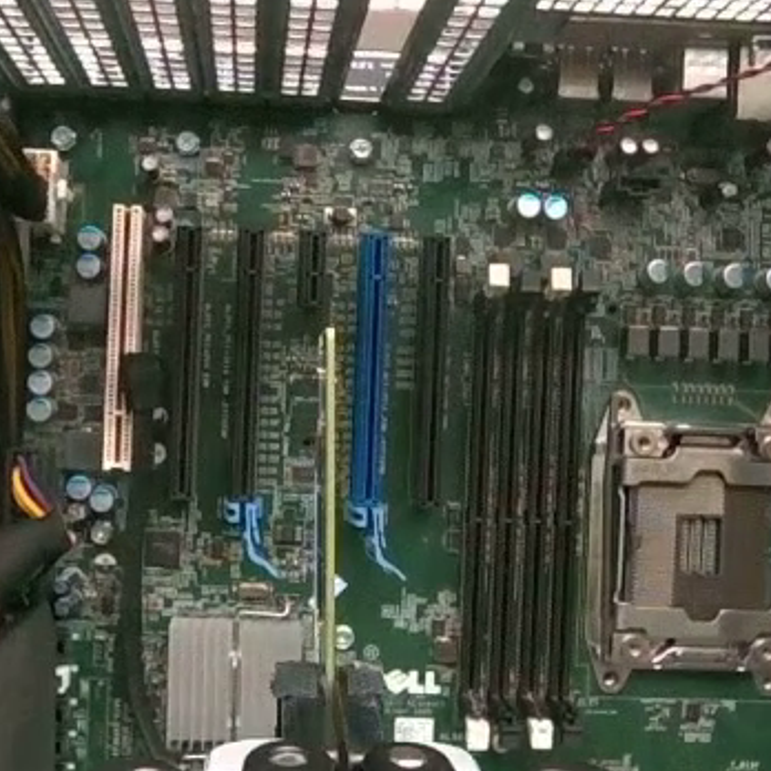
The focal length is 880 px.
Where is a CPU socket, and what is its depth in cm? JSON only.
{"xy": [698, 510], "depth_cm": 29.5}
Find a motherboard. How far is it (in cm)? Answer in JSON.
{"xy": [441, 404], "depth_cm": 29.0}
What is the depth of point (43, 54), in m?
0.26
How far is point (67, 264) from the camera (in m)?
0.29
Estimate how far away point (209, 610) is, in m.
0.29
